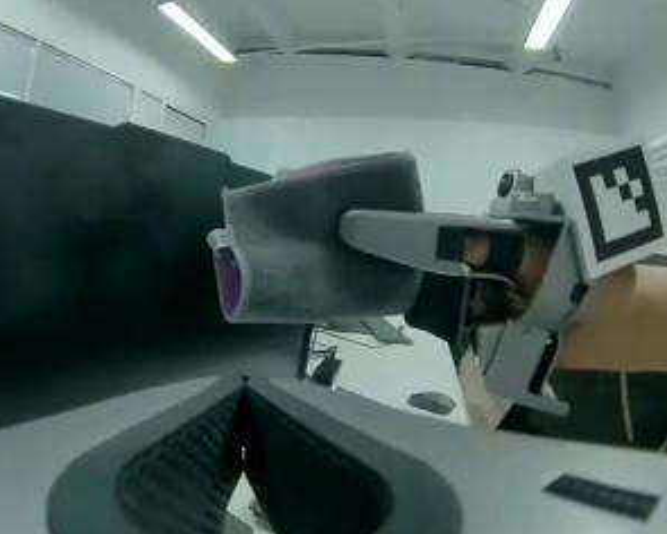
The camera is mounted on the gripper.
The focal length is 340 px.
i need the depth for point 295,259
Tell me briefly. Seen from the camera, point 295,259 lies at a depth of 209 millimeters.
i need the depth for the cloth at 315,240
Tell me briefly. Seen from the camera, the cloth at 315,240 lies at a depth of 222 millimeters.
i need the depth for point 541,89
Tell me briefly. Seen from the camera, point 541,89 lies at a depth of 3777 millimeters.
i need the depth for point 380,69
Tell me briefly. Seen from the camera, point 380,69 lies at a depth of 4064 millimeters.
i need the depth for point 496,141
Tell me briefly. Seen from the camera, point 496,141 lies at a depth of 3888 millimeters.
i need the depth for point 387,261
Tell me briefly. Seen from the camera, point 387,261 lies at a depth of 229 millimeters.
